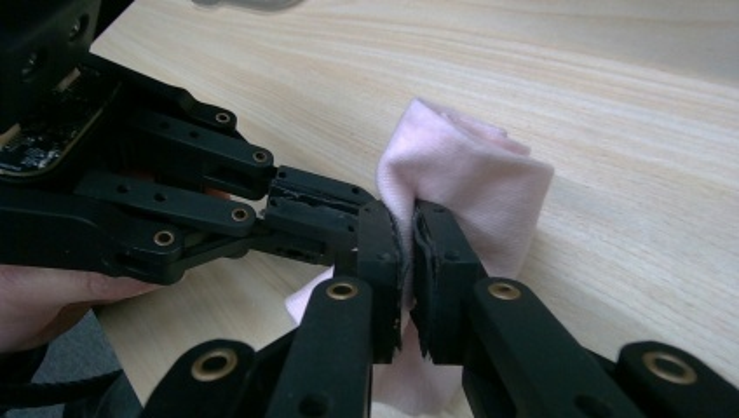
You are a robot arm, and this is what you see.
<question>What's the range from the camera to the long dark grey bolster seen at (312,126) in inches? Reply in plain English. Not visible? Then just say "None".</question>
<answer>None</answer>
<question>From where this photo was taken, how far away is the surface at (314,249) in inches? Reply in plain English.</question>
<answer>The surface at (314,249) sits 4.6 inches from the camera.</answer>
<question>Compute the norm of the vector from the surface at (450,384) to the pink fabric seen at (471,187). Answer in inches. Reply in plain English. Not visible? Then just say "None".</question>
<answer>As the crow flies, the surface at (450,384) to the pink fabric seen at (471,187) is 2.0 inches.</answer>
